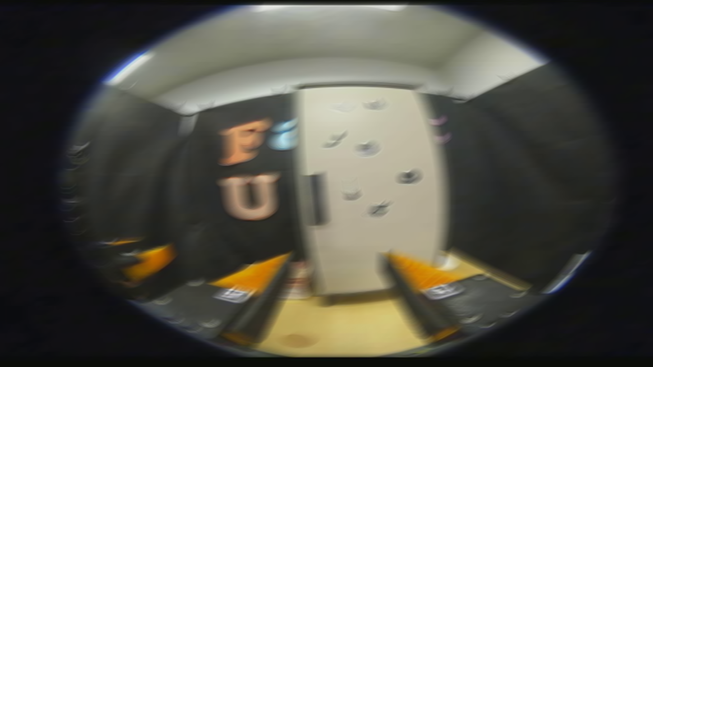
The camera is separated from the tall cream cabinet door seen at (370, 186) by 17.9 inches.
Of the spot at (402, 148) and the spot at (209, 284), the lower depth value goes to the spot at (209, 284).
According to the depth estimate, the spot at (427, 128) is 17.6 inches from the camera.
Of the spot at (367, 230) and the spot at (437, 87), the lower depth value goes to the spot at (367, 230).
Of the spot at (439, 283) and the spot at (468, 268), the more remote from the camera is the spot at (468, 268).
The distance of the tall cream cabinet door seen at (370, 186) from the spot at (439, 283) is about 15.1 inches.
